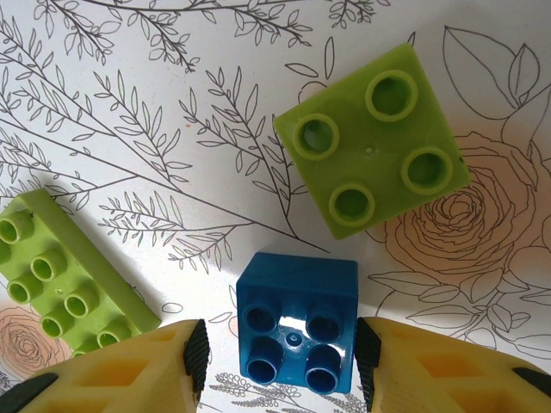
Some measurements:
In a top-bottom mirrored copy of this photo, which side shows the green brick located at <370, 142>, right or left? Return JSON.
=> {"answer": "right"}
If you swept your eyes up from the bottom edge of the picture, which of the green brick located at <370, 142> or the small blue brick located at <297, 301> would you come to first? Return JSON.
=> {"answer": "the small blue brick"}
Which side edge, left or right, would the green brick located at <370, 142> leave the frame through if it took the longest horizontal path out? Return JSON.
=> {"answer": "left"}
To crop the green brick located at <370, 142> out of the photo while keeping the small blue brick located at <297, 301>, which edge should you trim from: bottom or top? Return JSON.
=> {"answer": "top"}
